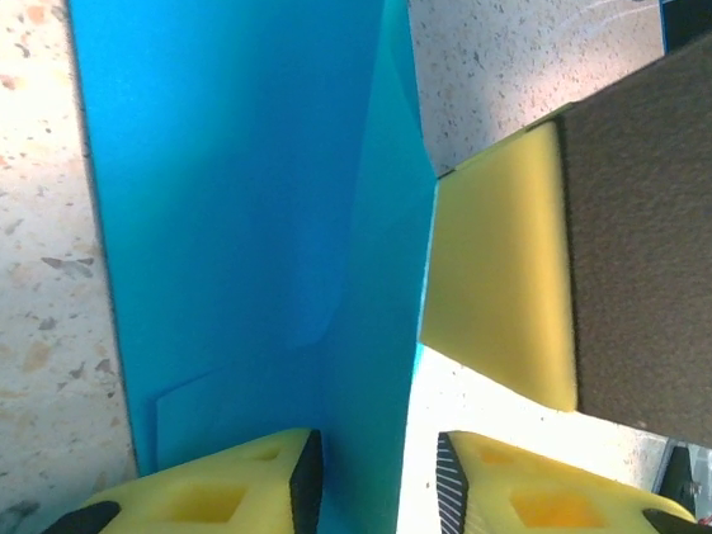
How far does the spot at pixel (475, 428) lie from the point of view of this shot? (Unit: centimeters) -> Seen from the camera, the spot at pixel (475, 428) lies at a depth of 16.1 centimeters.
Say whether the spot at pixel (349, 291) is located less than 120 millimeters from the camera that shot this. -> Yes.
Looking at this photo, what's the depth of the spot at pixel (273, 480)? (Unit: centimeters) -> Relative to the camera, the spot at pixel (273, 480) sits at a depth of 6.9 centimeters.
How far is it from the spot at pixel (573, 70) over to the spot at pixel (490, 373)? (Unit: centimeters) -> The direct distance between the spot at pixel (573, 70) and the spot at pixel (490, 373) works out to 23.9 centimeters.
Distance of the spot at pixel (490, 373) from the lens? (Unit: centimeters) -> From where the picture was taken, the spot at pixel (490, 373) is about 6.7 centimeters away.
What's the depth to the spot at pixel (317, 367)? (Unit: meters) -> The z-distance from the camera to the spot at pixel (317, 367) is 0.109 meters.
